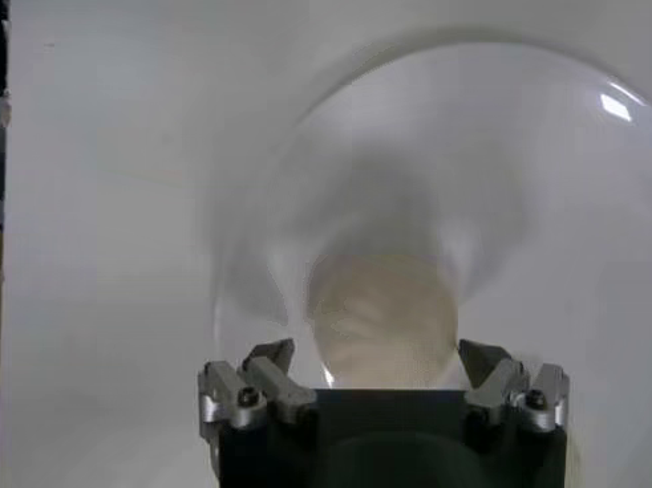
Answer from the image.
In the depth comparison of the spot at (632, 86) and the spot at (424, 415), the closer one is the spot at (424, 415).
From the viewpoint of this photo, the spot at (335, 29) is 26.0 cm away.
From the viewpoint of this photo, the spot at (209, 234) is 25.5 cm away.
